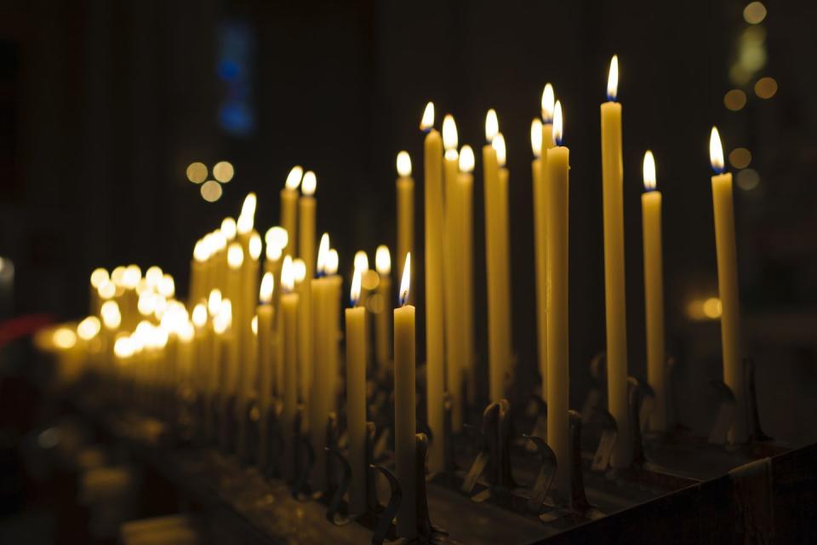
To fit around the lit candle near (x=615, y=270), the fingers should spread 1.0 cm.
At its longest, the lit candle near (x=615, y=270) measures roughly 23.5 cm.
